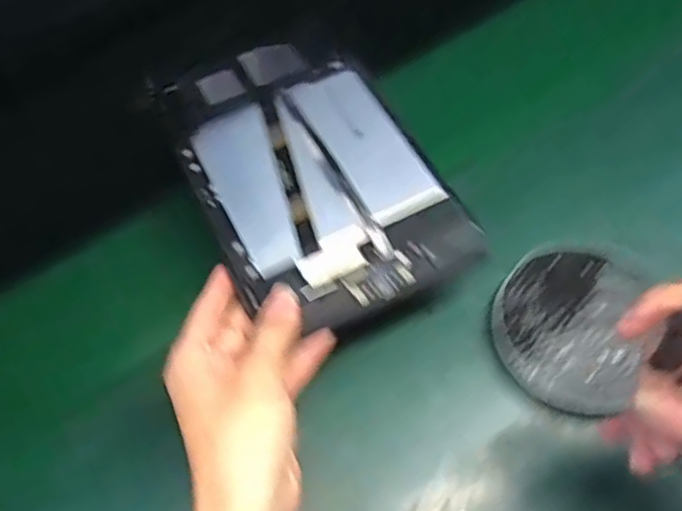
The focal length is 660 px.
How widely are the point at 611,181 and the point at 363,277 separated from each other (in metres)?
0.500

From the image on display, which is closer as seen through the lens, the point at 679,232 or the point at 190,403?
the point at 190,403

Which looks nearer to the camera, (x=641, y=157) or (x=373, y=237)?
(x=373, y=237)

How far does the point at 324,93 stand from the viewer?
0.481 metres

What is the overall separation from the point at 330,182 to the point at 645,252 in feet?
1.590

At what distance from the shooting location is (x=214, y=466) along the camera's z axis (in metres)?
0.314

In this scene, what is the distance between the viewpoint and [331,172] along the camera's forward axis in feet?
1.434

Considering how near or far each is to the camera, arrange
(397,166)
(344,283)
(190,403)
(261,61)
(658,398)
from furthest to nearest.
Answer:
1. (261,61)
2. (397,166)
3. (344,283)
4. (190,403)
5. (658,398)

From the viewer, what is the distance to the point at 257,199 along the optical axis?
0.433m

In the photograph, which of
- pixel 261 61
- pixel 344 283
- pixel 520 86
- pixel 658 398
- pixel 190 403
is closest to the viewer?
pixel 658 398

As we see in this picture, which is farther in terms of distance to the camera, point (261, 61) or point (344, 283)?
point (261, 61)

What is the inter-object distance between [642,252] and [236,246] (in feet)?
1.775

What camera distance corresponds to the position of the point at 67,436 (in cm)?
44.9

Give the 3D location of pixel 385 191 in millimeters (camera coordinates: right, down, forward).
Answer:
(29, -42, 432)

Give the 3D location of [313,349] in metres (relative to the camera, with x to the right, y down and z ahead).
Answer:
(-0.017, 0.057, 0.393)

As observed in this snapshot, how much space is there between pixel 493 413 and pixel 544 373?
7.3 centimetres

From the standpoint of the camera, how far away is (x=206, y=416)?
33.0 centimetres

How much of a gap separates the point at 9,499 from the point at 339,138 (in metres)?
0.327

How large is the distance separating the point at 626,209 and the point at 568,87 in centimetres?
15.8

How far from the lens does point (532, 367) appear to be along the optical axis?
0.433m

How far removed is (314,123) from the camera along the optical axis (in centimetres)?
46.5

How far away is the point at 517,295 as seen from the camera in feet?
1.503

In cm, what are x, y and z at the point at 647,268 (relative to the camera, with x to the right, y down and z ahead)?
(35.8, 1.6, 77.8)
